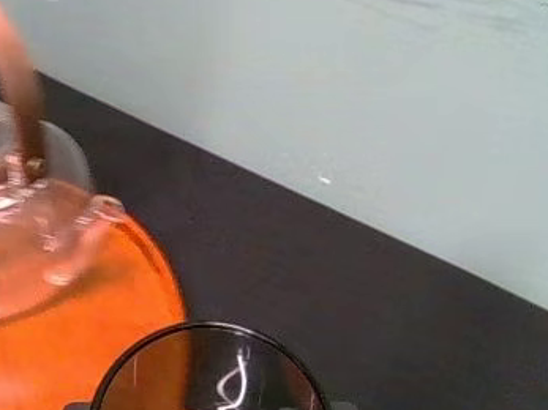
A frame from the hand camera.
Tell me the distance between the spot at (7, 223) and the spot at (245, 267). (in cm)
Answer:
Estimated: 16 cm.
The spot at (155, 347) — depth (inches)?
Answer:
Approximately 7 in.
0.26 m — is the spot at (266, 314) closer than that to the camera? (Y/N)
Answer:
N
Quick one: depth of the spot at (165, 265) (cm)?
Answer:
The spot at (165, 265) sits about 37 cm away.
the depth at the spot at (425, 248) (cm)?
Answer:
Depth: 44 cm.
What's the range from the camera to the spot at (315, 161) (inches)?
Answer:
It's 18 in away.
